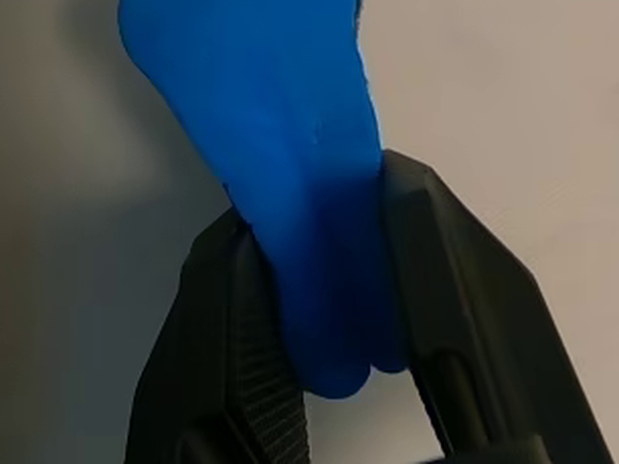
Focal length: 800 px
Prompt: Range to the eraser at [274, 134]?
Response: 11.9 cm

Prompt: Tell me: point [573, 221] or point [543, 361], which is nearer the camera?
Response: point [543, 361]

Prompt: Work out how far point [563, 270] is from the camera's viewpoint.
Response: 16.5 cm

